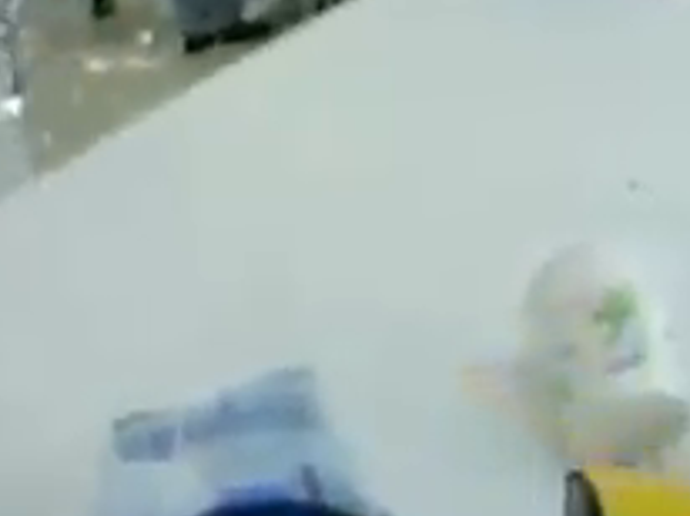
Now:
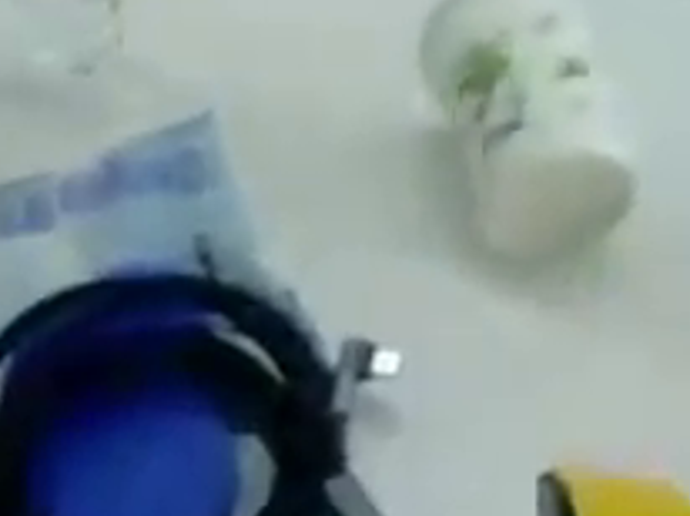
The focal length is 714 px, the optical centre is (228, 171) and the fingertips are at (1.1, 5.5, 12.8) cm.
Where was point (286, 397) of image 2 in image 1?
out of view
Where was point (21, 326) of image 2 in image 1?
out of view
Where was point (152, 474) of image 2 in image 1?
out of view
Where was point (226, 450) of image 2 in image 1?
out of view
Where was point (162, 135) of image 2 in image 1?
[267, 380]
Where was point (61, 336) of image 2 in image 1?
out of view
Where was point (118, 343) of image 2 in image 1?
out of view
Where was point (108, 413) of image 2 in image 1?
out of view
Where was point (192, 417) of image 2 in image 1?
out of view
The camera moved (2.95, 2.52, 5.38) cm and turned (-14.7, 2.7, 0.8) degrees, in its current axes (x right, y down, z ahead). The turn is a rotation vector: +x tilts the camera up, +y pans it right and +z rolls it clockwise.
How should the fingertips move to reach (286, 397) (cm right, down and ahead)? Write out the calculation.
Match in image 1: out of view, so can't triangulate
Depth by eye ≈ 19.1 cm
Right of the camera ≈ 1.6 cm
Down from the camera ≈ 6.3 cm
Offset = (right, down, depth) - fingertips = (1.6, 6.3, 19.1) - (1.1, 5.5, 12.8) = (0.5, 0.8, 6.3) cm
Is that point where the fingertips would close? no
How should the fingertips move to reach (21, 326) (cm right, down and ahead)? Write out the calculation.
Match in image 1: out of view, so can't triangulate
Depth by eye ≈ 21.5 cm
Right of the camera ≈ -6.5 cm
Down from the camera ≈ 4.9 cm
Offset = (right, down, depth) - fingertips = (-6.5, 4.9, 21.5) - (1.1, 5.5, 12.8) = (-7.6, -0.6, 8.7) cm
Is that point where the fingertips would close? no
